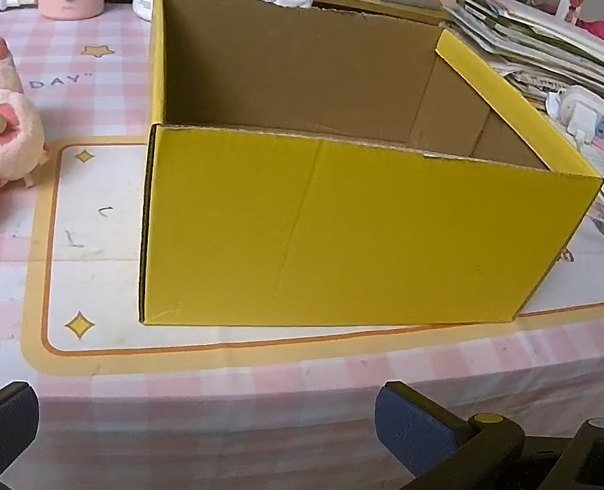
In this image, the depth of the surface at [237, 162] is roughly 20.8 cm.
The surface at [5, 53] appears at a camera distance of 30.3 cm.
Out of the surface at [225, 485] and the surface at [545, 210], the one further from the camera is the surface at [225, 485].
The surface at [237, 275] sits 25.2 cm from the camera.
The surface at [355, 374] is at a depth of 27.8 cm.
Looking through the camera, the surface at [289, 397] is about 26.1 cm away.
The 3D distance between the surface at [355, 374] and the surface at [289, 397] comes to 4.0 cm.
